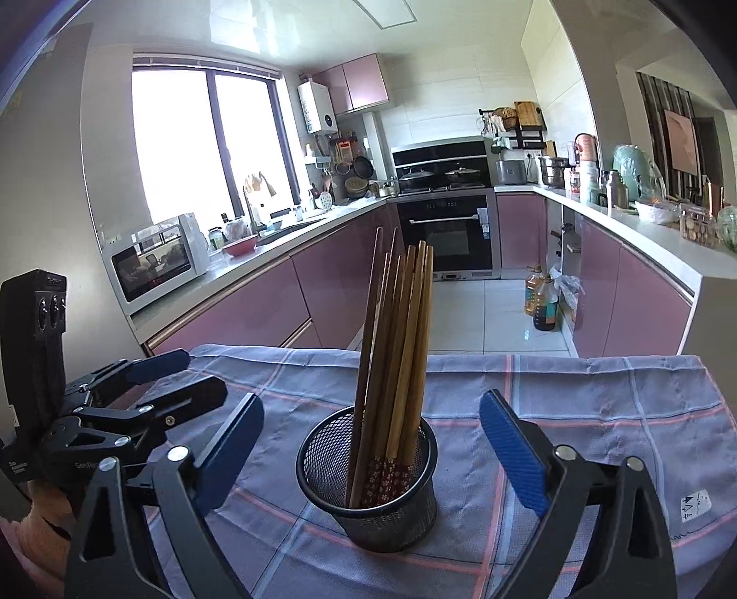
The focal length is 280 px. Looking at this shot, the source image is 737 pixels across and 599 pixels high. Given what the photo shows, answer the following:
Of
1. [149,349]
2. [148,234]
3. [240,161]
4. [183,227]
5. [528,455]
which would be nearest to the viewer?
[528,455]

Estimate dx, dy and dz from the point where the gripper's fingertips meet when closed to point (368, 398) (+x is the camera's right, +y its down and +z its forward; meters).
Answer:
(-0.002, 0.016, 0.055)

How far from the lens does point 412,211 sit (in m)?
2.17

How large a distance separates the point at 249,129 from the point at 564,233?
2.23m

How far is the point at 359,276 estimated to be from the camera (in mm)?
1816

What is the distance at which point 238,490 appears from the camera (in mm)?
236

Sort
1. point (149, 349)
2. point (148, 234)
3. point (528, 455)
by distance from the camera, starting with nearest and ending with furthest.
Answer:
point (528, 455)
point (149, 349)
point (148, 234)

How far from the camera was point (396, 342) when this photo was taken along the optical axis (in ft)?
0.59

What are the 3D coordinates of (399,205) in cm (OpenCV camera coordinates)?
(23.3, -93.4, 218.3)

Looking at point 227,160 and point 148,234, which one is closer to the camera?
point 148,234

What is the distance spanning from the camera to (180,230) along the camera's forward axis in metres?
0.77

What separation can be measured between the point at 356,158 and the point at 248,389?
8.773 ft

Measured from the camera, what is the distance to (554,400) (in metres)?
0.25

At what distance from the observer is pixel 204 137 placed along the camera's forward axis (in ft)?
4.16

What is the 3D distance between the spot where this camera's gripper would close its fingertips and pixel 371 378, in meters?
0.06

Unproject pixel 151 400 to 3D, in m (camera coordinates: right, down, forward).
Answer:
(-0.108, 0.040, 0.105)

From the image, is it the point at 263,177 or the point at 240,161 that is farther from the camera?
the point at 240,161

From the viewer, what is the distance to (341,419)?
0.20 metres

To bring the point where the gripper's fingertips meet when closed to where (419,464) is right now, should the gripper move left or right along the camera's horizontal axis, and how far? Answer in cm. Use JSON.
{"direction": "right", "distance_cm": 3.1}

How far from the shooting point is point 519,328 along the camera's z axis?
157.0 centimetres

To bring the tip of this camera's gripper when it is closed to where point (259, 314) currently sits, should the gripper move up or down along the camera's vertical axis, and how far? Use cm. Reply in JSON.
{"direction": "up", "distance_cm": 5.6}

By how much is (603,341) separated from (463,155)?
2.04 m

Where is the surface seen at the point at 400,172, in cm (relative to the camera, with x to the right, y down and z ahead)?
(27.6, -138.3, 239.9)

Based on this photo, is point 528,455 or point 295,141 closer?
point 528,455

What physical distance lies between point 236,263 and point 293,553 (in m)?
0.98

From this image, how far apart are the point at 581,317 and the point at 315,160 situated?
2.20 meters

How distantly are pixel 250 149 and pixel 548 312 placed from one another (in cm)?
229.0
